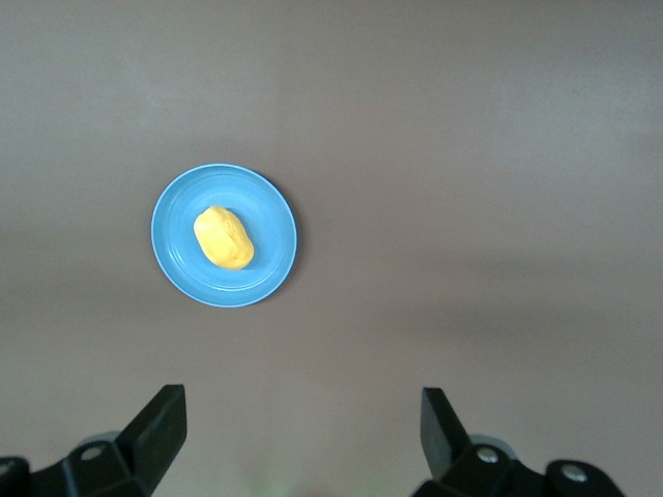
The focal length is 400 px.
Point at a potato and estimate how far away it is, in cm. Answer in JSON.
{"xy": [225, 236], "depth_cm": 51.4}
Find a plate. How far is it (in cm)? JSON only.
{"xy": [271, 233], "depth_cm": 55.5}
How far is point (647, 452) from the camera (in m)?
0.61
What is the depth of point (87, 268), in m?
0.58
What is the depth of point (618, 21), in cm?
50.0
